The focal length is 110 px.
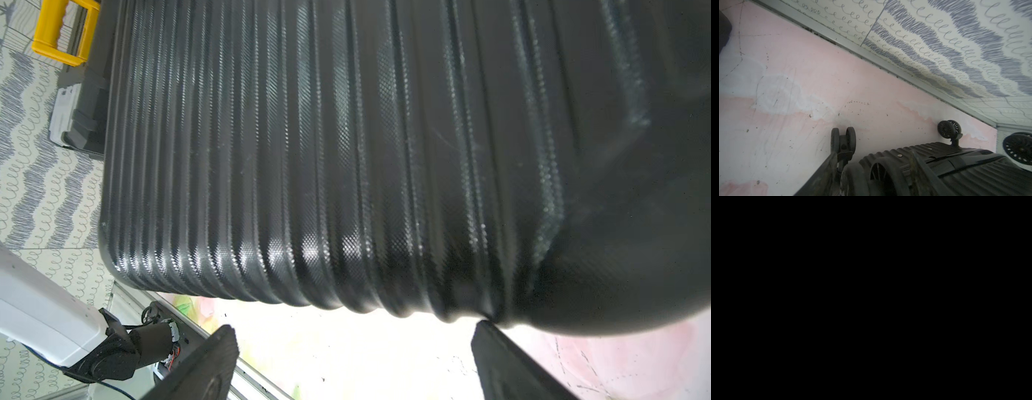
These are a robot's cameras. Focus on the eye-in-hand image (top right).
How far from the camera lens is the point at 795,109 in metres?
0.21

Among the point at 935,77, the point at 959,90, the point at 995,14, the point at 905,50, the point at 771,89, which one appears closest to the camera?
the point at 995,14

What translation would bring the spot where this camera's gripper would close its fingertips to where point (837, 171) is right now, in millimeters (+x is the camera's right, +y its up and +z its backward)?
(-62, -71, -93)

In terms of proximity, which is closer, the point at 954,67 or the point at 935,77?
the point at 954,67

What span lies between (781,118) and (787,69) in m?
0.09

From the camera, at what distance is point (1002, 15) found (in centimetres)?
14.6

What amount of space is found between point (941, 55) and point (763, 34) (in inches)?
14.08

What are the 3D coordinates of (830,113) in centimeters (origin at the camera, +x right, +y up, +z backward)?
(-9.5, -3.6, -24.0)

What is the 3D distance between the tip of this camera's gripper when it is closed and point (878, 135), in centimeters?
19.5

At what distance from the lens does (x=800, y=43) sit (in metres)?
0.23

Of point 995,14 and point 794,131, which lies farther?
point 794,131

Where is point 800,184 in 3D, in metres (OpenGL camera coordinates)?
(-0.141, -0.161, -0.211)

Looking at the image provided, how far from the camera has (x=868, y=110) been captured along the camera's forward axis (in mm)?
277

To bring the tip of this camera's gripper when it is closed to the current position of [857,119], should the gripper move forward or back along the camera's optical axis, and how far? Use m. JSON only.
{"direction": "forward", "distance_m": 0.169}

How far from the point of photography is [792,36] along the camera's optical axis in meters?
0.22

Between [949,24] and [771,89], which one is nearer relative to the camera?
[949,24]

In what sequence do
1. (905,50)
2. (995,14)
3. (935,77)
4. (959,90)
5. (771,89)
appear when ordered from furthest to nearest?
(959,90) → (935,77) → (905,50) → (771,89) → (995,14)

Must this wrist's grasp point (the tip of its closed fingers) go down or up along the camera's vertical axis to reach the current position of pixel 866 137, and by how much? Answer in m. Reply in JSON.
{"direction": "down", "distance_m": 0.046}

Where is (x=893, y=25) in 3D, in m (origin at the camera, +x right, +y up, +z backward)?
(0.036, 0.123, -0.205)

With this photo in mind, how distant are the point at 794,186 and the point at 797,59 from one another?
0.750ft

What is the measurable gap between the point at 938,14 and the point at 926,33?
0.04 metres

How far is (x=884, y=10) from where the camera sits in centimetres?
18.3

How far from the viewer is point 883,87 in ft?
0.98

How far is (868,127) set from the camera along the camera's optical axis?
0.899ft

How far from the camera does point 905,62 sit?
29.9 centimetres

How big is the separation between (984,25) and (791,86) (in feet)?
1.11

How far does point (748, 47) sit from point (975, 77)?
0.49 m
